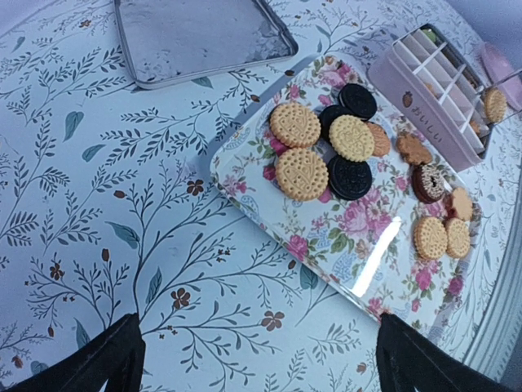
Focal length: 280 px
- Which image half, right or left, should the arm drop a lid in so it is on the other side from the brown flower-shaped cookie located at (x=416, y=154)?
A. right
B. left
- B. left
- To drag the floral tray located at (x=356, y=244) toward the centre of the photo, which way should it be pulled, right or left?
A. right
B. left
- B. left
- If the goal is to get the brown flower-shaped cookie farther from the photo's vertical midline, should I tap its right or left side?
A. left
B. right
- A. left
